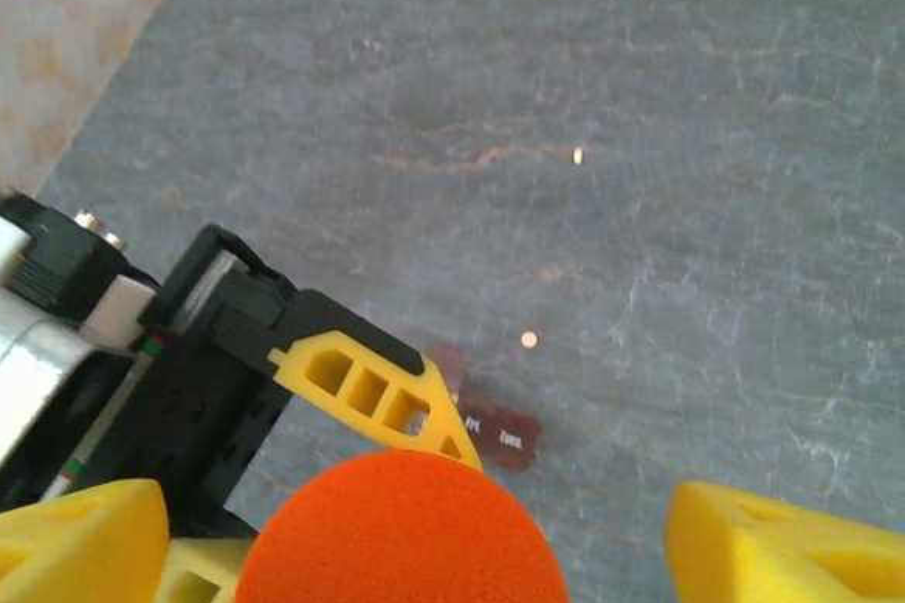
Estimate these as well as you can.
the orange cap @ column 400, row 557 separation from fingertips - 0.010 m.
